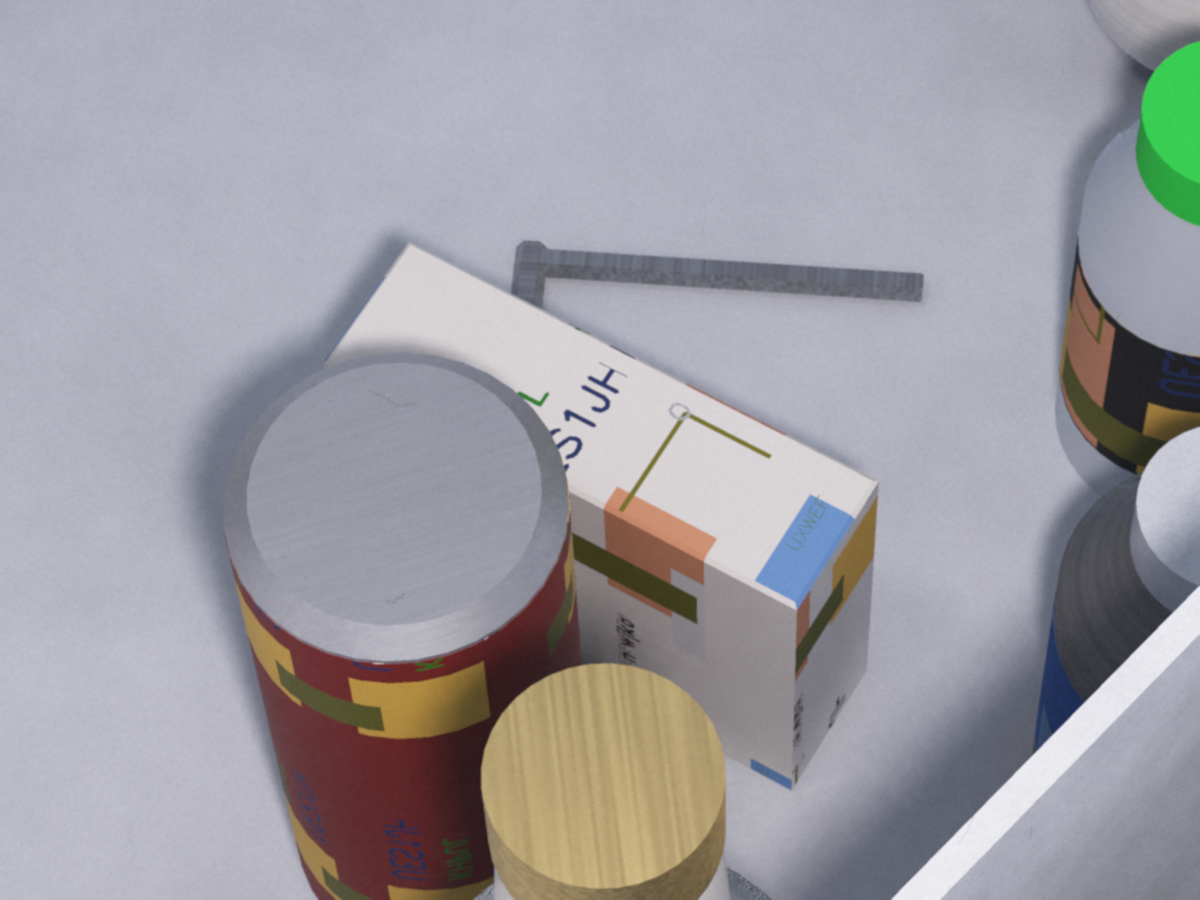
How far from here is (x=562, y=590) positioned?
2.191ft

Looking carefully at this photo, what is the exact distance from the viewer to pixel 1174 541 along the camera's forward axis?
2.235ft

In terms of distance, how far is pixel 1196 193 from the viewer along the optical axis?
2.344 feet

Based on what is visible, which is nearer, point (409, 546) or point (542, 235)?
point (409, 546)

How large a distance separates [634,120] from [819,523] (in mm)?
152

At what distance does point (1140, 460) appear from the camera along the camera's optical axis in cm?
78.3

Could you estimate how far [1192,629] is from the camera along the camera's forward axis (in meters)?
0.548

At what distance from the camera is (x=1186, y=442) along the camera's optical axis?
27.15 inches

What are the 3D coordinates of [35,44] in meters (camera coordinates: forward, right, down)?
(0.857, -0.112, -0.080)

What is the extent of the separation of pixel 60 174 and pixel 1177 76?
23.6 centimetres

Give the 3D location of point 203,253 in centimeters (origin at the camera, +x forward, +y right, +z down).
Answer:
(83.4, -7.6, -3.8)

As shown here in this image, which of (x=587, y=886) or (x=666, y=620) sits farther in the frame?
(x=666, y=620)

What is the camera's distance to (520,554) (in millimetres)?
652

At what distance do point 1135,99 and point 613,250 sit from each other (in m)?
0.107

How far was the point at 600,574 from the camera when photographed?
2.440 ft

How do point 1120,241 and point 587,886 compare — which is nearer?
point 587,886

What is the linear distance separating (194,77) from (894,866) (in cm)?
21.5
